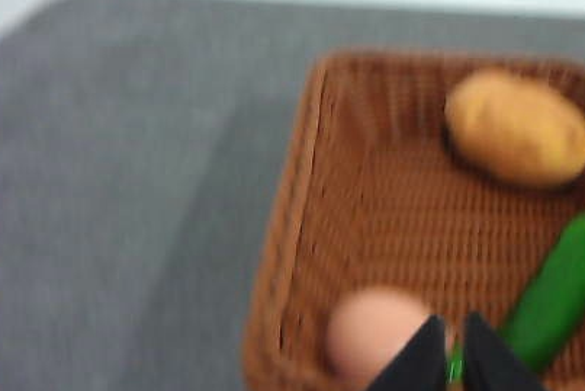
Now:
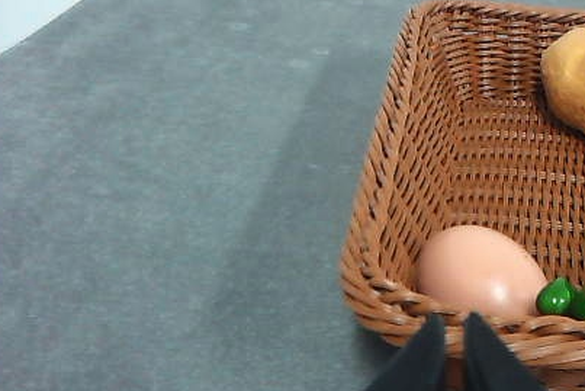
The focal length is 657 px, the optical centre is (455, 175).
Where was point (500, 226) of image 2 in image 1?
[407, 281]
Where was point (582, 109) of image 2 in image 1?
[486, 153]
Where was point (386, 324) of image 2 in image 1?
out of view
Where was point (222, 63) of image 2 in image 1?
[123, 119]
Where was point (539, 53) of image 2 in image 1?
[443, 97]
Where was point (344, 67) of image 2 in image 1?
[252, 116]
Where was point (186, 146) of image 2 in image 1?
[85, 214]
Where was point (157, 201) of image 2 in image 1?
[56, 278]
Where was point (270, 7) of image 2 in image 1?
[173, 54]
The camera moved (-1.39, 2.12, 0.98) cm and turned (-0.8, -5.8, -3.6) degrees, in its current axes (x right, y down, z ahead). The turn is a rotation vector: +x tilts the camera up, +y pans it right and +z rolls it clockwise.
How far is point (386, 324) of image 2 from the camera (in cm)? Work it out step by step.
Match in image 1: out of view, so can't triangulate
Estimated depth ≈ 20.3 cm
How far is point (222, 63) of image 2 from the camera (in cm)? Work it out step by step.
Match in image 1: (123, 119)
Lens distortion: small
With the camera's turn undone = (123, 119) rotated by (0.8, 5.8, 3.6) degrees = (206, 95)
Parallax in y = 95 − 63 = 32 px
Pixels from centre = 95 − 175 = -80 px
Depth = (focal length × move down − pixels from centre × move ahead) / parallax = (657 × 2.12 − (-80) × 0.98) / 32 = (1392.84 − (-78.4)) / 32 = 1471.24 / 32 = 46.0 cm
